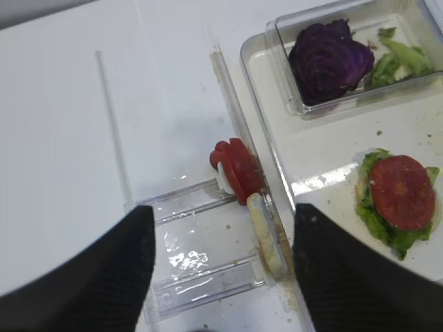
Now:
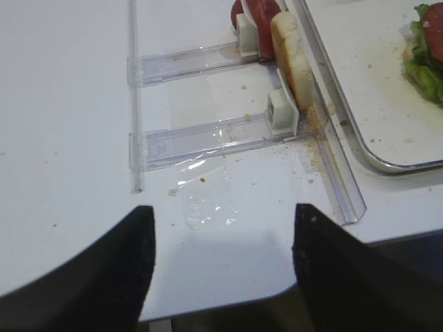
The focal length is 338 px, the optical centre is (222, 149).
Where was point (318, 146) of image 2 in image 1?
[293, 286]
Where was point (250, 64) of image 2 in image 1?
[230, 202]
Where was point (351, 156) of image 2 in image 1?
hidden
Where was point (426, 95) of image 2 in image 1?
[373, 235]
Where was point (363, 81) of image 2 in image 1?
hidden
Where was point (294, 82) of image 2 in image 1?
[271, 270]
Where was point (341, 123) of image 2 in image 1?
hidden
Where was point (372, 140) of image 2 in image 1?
hidden
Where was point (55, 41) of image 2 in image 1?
[53, 184]
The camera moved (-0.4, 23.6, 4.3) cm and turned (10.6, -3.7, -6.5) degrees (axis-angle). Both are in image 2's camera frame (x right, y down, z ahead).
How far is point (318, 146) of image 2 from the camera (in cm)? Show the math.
In image 1: (293, 286)
Lens distortion: small
Without the rotation = (293, 286) rotated by (-10.6, 3.7, 6.5) degrees = (303, 378)
Disparity in y = 378 - 146 = 232 px
Pixels from centre = 378 - 149 = 229 px
Depth = (focal length × move down - pixels from centre × move ahead) / disparity = (338 × 23.6 - 229 × 4.3) / 232 = (7976.8 - 984.7) / 232 = 6992.1 / 232 = 30.1 cm
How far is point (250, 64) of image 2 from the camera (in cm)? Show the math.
In image 1: (230, 202)
Lens distortion: small
Without the rotation = (230, 202) rotated by (-10.6, 3.7, 6.5) degrees = (243, 271)
Disparity in y = 271 - 64 = 207 px
Pixels from centre = 271 - 149 = 122 px
Depth = (focal length × move down - pixels from centre × move ahead) / disparity = (338 × 23.6 - 122 × 4.3) / 207 = (7976.8 - 524.6) / 207 = 7452.2 / 207 = 36.0 cm
